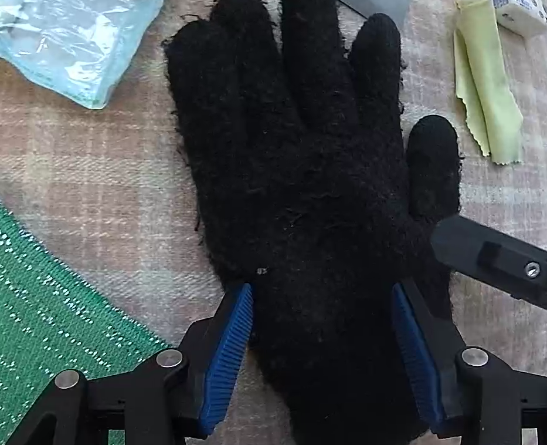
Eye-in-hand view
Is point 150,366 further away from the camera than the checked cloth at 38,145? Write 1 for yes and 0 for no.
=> 0
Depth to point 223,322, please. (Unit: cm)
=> It's 9.8 centimetres away.
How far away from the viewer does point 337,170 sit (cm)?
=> The camera is 12.9 centimetres from point 337,170.
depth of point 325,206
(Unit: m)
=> Estimated at 0.130 metres.
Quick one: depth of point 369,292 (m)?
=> Approximately 0.133 metres.
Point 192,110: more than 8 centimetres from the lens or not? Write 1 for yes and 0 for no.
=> 1
